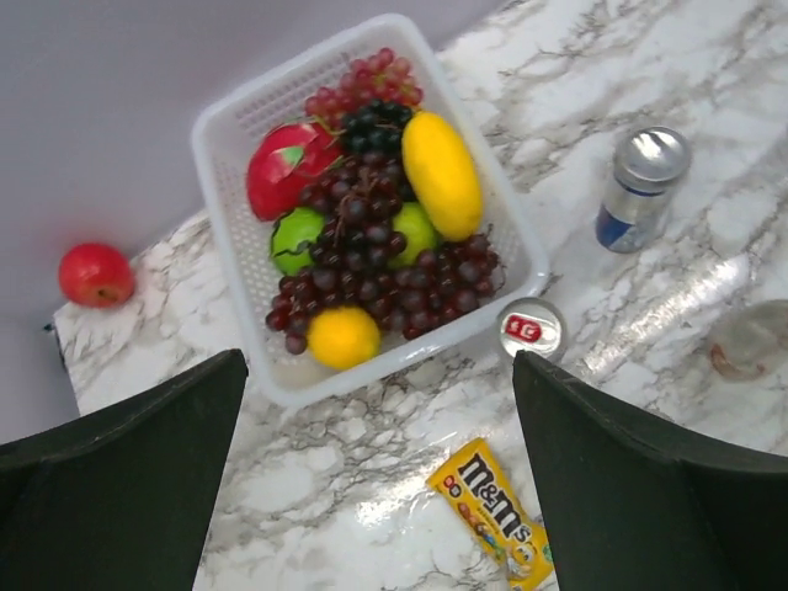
Is the short bottle at (747, 339) on the left or right of the gripper as seen in the photo? Answer: right
how much further forward from fingertips to the short bottle at (747, 339)
In inches, please. A rough figure will do. Answer: about 6 in
